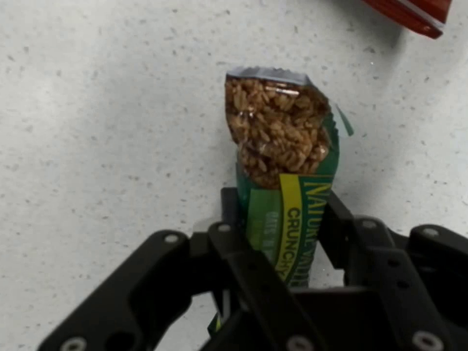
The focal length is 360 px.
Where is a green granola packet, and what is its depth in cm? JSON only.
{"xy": [284, 125], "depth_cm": 13.2}
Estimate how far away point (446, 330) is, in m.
0.071
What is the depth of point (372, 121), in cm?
20.0
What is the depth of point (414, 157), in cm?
21.2
